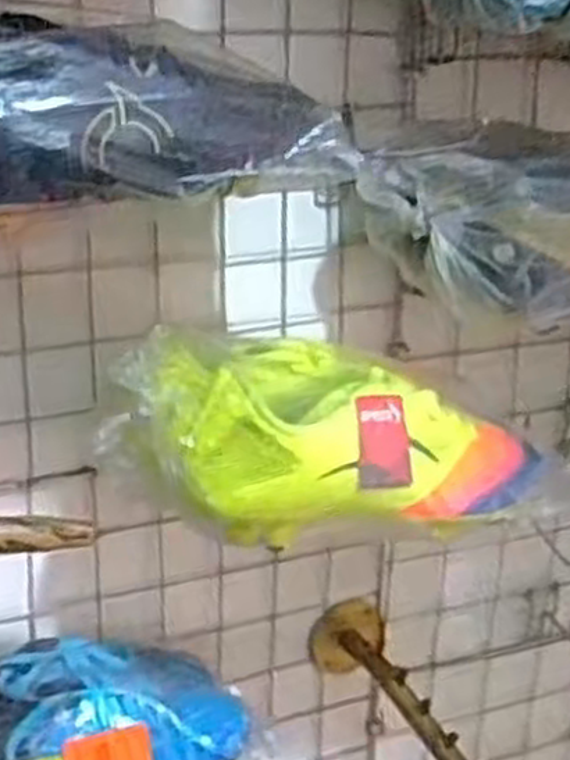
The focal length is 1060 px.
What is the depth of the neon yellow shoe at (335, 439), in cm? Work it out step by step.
Opposite edges: (136, 432), (549, 467)
Physical size parallel to the image plane ≈ 26.3 cm
Apparent size = sqrt((549 - 136)^2 + (467 - 432)^2) = 414 px
Depth = focal length * physical size / apparent size = 1060 * 26.3 / 414 = 67.3 cm
